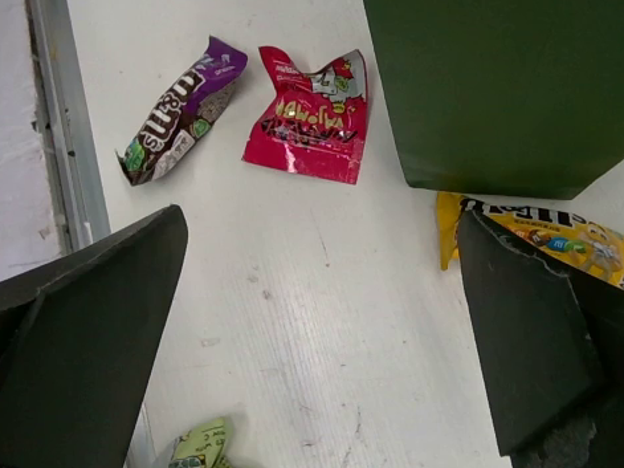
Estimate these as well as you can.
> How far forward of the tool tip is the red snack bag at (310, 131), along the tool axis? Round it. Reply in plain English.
18 centimetres in the pointing direction.
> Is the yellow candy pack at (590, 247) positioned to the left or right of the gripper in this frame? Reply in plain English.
Right, judging by the image.
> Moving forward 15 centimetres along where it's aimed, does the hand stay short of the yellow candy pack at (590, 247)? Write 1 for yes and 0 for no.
0
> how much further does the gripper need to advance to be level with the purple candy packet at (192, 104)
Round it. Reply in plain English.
20 centimetres forward.
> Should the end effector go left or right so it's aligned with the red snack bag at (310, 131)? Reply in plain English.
Should be left.
